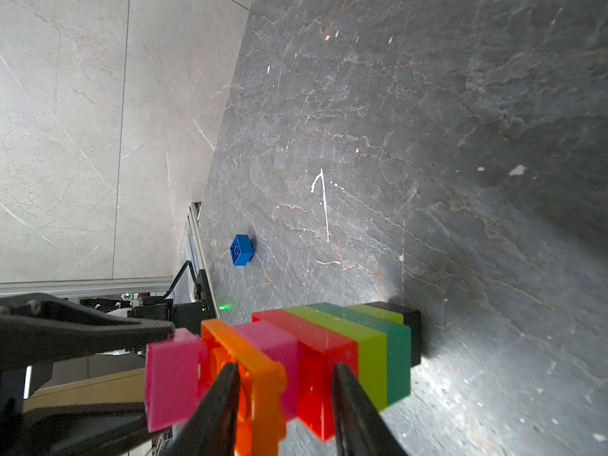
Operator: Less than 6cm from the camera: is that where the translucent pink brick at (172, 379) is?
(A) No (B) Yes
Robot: (A) No
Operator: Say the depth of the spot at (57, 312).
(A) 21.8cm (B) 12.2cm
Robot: (B) 12.2cm
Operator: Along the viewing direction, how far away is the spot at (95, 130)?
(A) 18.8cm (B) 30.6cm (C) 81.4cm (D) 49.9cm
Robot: (D) 49.9cm
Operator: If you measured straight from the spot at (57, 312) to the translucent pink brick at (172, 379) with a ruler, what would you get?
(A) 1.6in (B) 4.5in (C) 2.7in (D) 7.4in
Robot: (C) 2.7in
